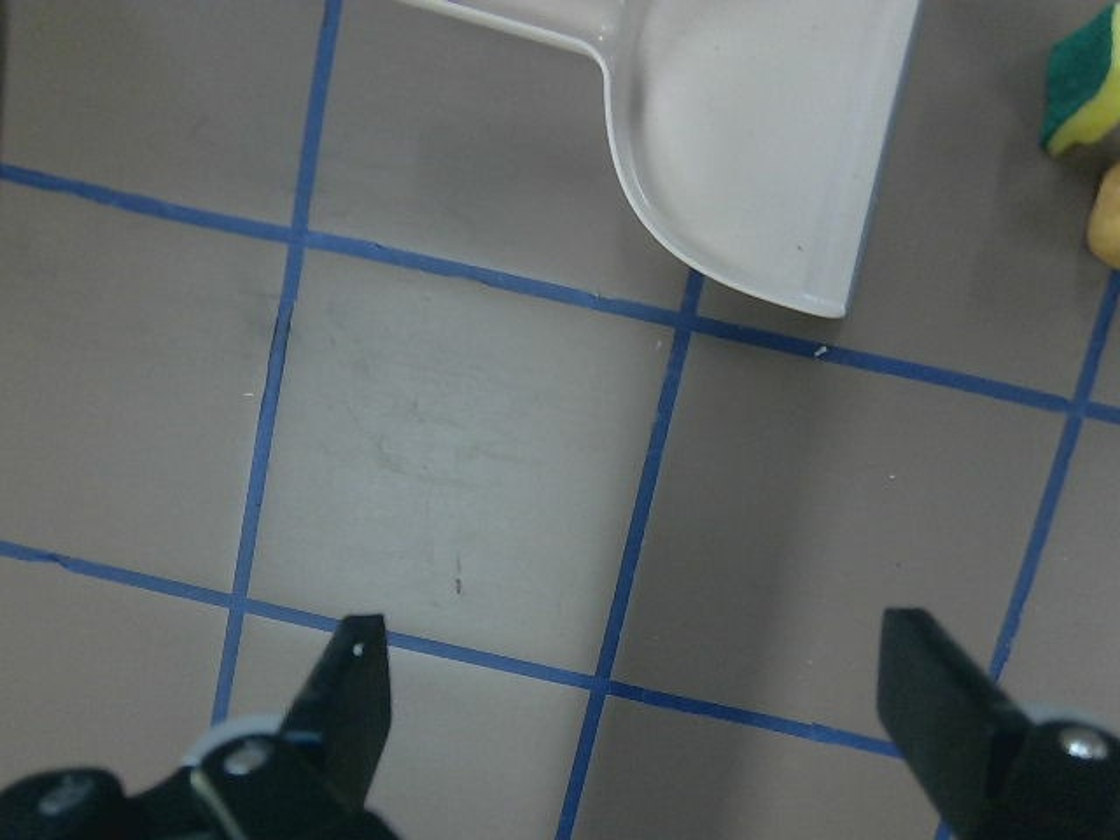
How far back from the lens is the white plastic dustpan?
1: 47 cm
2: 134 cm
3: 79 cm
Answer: 1
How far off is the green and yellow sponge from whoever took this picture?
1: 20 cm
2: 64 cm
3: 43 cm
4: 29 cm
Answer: 3
